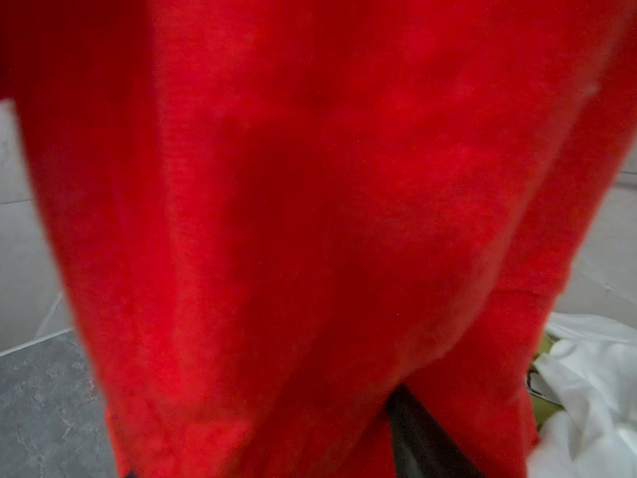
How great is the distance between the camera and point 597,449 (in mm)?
155

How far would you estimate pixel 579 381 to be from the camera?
0.200 metres

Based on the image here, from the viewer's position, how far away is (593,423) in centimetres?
16.6

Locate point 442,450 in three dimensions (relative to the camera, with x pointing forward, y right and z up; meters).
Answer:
(0.063, 0.029, -0.046)

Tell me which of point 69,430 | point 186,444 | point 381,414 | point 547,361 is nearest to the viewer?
point 186,444

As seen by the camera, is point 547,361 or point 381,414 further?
point 547,361

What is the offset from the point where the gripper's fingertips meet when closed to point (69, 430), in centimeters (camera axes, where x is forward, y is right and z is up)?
(17.9, -26.1, -14.2)

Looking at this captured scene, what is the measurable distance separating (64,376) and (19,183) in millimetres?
277

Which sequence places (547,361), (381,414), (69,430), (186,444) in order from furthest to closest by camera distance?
(69,430), (547,361), (381,414), (186,444)

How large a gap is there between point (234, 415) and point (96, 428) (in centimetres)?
34.2

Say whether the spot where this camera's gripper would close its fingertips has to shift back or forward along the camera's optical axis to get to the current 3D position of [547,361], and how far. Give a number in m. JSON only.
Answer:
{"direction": "forward", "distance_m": 0.131}

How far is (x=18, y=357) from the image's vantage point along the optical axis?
0.354 metres

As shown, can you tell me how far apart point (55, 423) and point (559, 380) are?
0.483m

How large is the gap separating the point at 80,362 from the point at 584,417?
52.2 cm

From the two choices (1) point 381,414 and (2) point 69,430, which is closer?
(1) point 381,414

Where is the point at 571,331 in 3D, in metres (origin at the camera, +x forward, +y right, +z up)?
(0.306, 0.277, -0.095)

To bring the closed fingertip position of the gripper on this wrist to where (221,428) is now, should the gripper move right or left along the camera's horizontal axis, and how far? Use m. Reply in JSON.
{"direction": "left", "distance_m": 0.018}

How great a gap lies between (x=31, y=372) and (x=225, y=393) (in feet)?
1.536

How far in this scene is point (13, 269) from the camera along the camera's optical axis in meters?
0.402

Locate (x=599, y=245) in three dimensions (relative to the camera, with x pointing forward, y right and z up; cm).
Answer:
(33.6, 33.7, -0.7)

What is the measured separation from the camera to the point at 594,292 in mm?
348

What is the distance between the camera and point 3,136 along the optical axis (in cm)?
35.6

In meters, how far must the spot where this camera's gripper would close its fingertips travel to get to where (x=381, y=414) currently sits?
0.027

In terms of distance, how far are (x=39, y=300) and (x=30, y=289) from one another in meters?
0.023

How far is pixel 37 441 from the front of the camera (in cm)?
26.3

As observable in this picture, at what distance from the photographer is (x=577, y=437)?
0.162m

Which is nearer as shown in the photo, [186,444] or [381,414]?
[186,444]
